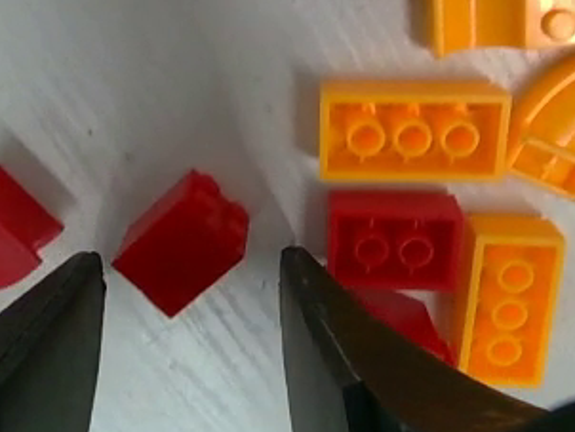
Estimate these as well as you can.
Q1. How far does the camera sit from the spot at pixel x=18, y=58? Reply in plain English.
A1. From the look of it, the spot at pixel x=18, y=58 is 0.135 metres from the camera.

Q2. How far does the camera sit from the spot at pixel x=438, y=136? Reply in plain English.
A2. From the look of it, the spot at pixel x=438, y=136 is 0.133 metres from the camera.

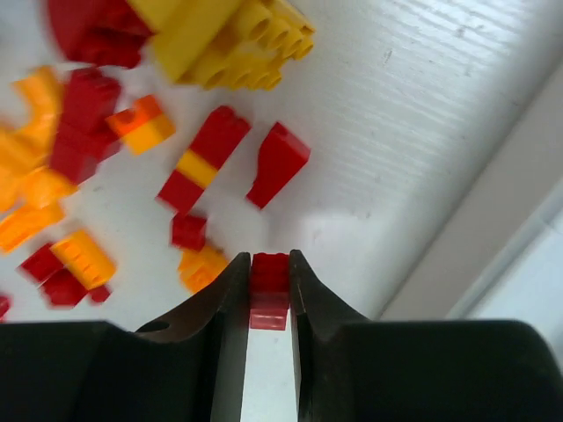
Q3. How far does the camera sit from the spot at pixel x=318, y=253? Reply in plain English.
A3. From the look of it, the spot at pixel x=318, y=253 is 0.177 metres from the camera.

Q4. How far does the camera sit from the spot at pixel x=372, y=388? Reply in plain English.
A4. From the look of it, the spot at pixel x=372, y=388 is 0.030 metres from the camera.

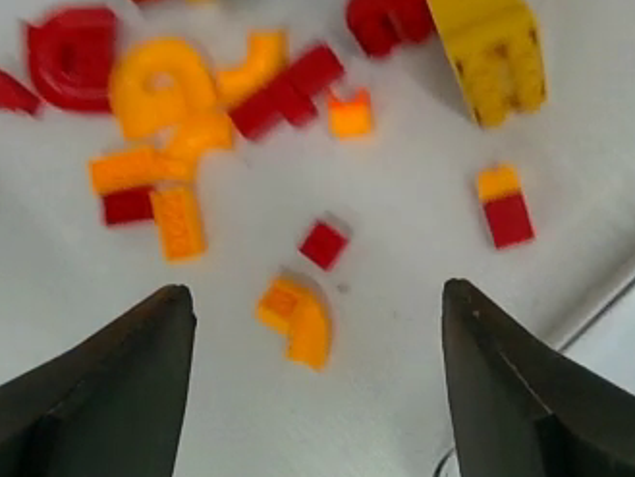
Q5. How far does the camera sit from the spot at pixel x=201, y=412? Reply in plain English.
A5. From the look of it, the spot at pixel x=201, y=412 is 0.342 metres from the camera.

Q6. How far does the camera sit from the spot at pixel x=485, y=371? Reply in plain English.
A6. From the look of it, the spot at pixel x=485, y=371 is 0.102 metres from the camera.

